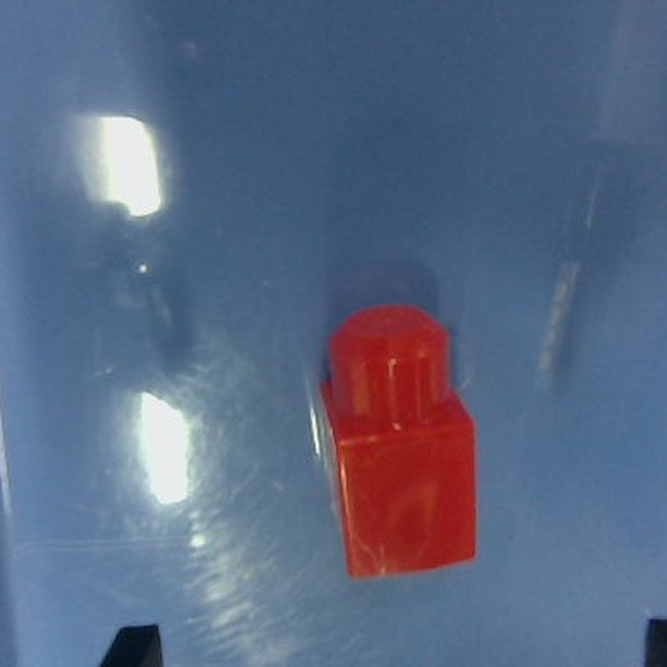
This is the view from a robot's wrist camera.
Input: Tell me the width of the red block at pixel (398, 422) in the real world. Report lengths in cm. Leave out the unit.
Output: 2.9
